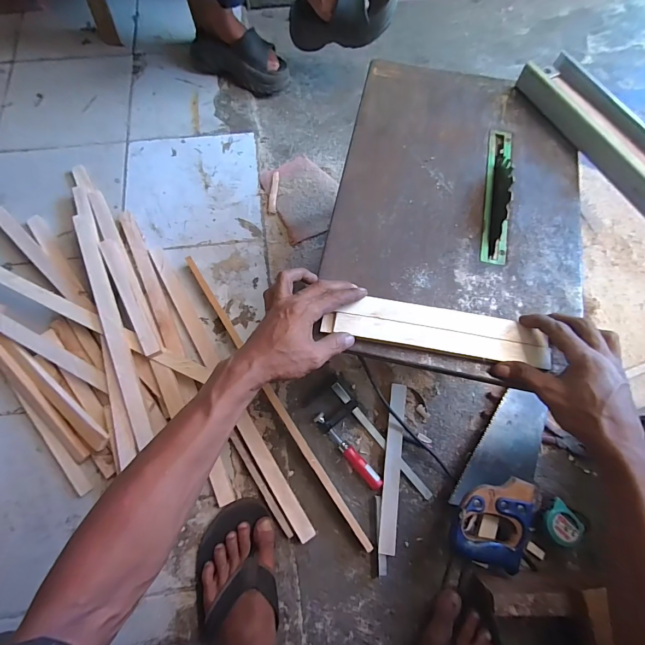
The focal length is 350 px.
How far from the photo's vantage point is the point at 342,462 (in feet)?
1.97

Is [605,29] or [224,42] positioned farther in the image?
[605,29]

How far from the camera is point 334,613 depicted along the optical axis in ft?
1.72

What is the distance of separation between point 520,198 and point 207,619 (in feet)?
2.37

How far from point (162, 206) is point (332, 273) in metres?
0.50

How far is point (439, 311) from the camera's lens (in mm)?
423

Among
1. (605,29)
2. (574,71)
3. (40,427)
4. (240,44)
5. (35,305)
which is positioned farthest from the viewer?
(605,29)

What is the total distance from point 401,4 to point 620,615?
4.224ft

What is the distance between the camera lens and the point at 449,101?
53.6cm

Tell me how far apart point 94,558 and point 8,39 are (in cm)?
131.8

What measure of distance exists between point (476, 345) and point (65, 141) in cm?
96.9

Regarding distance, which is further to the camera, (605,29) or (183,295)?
(605,29)

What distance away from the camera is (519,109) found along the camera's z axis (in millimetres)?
536

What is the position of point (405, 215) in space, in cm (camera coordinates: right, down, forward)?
(11.3, -14.6, 47.5)

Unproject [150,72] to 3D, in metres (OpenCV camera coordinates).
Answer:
(-0.430, -0.624, 0.871)

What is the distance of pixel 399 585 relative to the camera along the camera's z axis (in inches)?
21.13

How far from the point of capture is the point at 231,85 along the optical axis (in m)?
0.87

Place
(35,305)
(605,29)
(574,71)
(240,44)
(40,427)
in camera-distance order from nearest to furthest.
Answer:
(574,71)
(40,427)
(35,305)
(240,44)
(605,29)

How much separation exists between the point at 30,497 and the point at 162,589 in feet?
0.84

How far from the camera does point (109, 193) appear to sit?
0.75 meters

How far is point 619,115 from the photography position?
50.3cm

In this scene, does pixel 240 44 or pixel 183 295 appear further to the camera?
pixel 240 44

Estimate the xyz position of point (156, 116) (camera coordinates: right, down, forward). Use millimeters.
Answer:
(-395, -490, 828)
